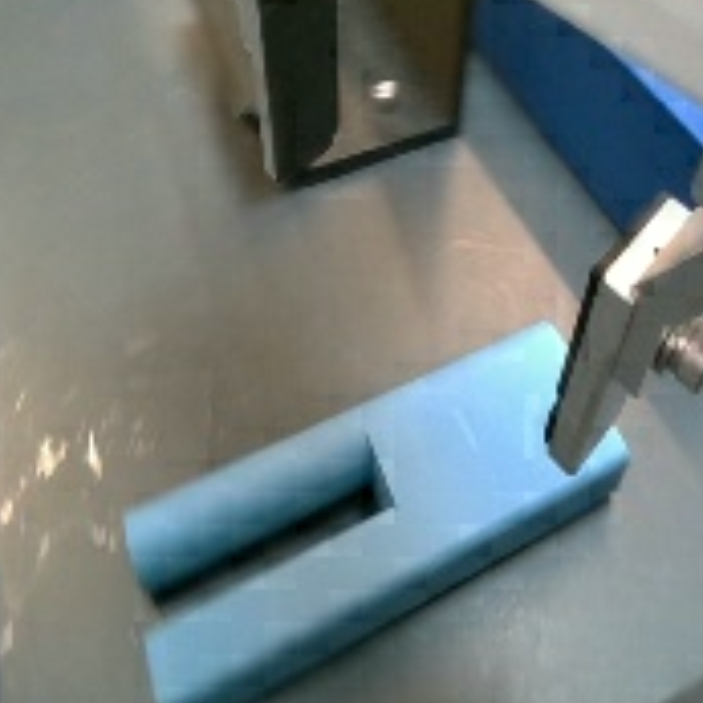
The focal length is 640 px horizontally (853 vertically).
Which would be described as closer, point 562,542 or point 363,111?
point 562,542

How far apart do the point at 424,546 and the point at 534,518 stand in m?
0.04

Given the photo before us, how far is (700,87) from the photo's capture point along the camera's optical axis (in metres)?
0.06

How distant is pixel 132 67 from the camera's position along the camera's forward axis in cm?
33.8

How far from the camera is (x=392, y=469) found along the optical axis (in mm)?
194

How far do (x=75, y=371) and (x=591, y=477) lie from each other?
0.18 metres

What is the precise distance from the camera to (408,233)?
0.28 meters

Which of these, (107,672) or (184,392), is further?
(184,392)

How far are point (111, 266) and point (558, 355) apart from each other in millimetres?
179

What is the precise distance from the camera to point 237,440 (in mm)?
224

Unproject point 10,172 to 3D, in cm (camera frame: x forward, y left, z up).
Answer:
(29.6, 15.4, 6.0)

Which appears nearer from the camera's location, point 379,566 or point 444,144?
point 379,566

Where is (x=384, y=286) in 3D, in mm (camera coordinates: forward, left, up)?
(260, -13, 20)

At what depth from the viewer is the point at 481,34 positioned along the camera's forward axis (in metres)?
0.34

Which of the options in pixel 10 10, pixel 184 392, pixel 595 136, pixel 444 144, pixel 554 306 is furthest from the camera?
pixel 10 10

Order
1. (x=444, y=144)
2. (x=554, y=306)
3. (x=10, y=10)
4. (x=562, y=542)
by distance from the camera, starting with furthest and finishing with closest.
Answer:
(x=10, y=10) > (x=444, y=144) > (x=554, y=306) > (x=562, y=542)

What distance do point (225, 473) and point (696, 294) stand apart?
0.458 ft

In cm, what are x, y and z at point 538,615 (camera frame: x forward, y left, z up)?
(19.1, -5.8, -6.1)

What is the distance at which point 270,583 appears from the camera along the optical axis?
176mm

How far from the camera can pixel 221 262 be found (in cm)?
26.8

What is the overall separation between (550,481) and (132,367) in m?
0.15

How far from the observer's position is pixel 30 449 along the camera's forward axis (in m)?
0.22

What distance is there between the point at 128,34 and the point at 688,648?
13.42 inches
